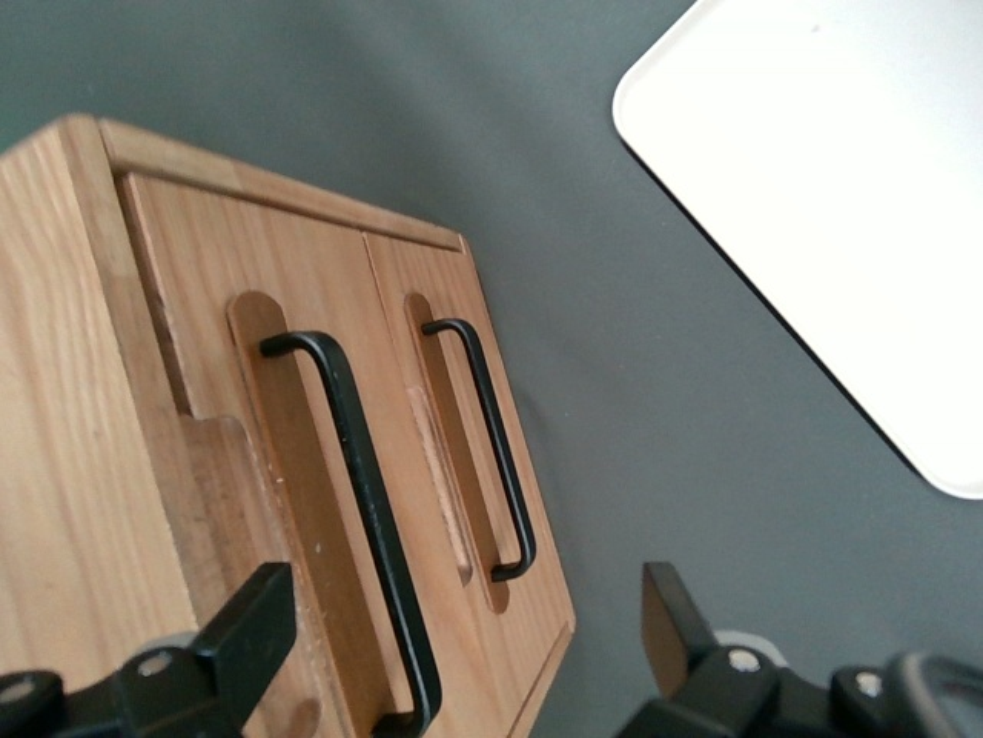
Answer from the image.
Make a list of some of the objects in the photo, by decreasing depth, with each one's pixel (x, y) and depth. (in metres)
silver laptop: [831, 149], 0.389 m
wooden cabinet: [152, 455], 0.175 m

